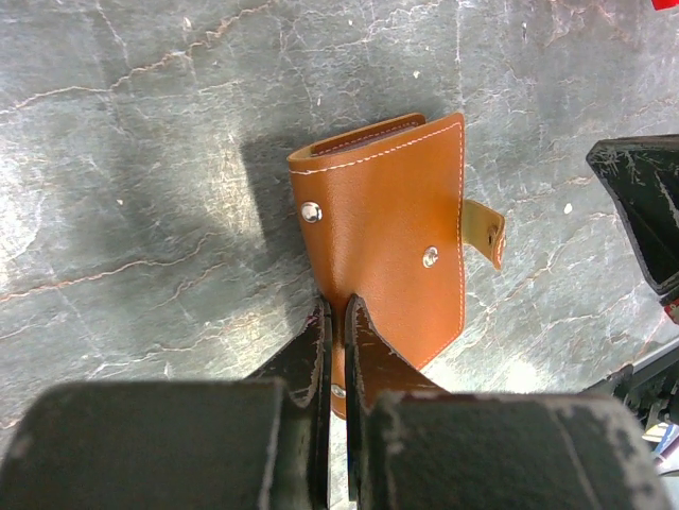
camera-to-brown card holder at (382, 235) distance ... 5.6 inches
the spot at (529, 37) distance from lens ... 7.5 inches
the spot at (390, 227) vs the spot at (162, 142) farther ... The spot at (390, 227)
depth of the spot at (437, 158) ... 5.9 inches
the spot at (184, 66) range from camera ... 4.8 inches
estimated depth of the spot at (264, 104) ... 5.3 inches
the spot at (215, 31) depth value ... 4.8 inches
